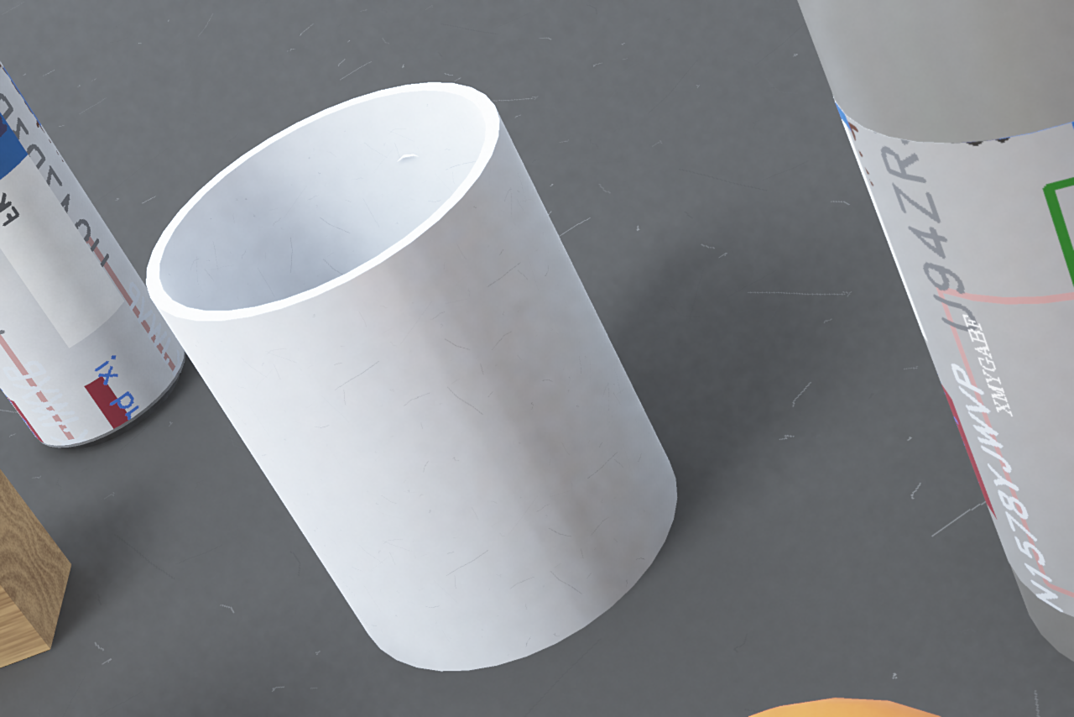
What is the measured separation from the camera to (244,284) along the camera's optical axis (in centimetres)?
43.7

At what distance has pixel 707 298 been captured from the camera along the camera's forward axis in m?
0.503

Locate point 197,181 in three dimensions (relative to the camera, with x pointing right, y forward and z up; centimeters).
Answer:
(-12.5, 70.3, 6.5)

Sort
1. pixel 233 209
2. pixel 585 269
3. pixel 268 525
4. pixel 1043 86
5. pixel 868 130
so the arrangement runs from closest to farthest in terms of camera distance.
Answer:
pixel 1043 86
pixel 868 130
pixel 233 209
pixel 268 525
pixel 585 269

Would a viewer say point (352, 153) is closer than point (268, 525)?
Yes

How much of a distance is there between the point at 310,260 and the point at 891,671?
167mm

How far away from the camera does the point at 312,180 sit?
44.1 cm

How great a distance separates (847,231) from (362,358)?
0.571 ft

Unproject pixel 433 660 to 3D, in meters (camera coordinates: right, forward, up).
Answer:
(-0.023, 0.427, -0.068)

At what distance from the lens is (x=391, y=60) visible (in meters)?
0.718

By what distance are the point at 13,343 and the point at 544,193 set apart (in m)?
0.164

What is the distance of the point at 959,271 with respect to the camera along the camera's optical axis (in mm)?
301

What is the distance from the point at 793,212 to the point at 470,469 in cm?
16.3

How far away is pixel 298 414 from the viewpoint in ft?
1.267

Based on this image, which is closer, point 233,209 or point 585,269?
point 233,209

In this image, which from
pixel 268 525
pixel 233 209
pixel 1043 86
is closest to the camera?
pixel 1043 86

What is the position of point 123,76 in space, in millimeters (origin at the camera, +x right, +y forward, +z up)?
(-179, 825, 122)

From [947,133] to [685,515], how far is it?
6.76 inches

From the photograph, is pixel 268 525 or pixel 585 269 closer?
pixel 268 525

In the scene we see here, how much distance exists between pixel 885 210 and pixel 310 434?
0.136 meters

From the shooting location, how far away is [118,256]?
1.860ft

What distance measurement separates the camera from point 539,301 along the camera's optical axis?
39.4 centimetres

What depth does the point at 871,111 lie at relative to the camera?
291 millimetres
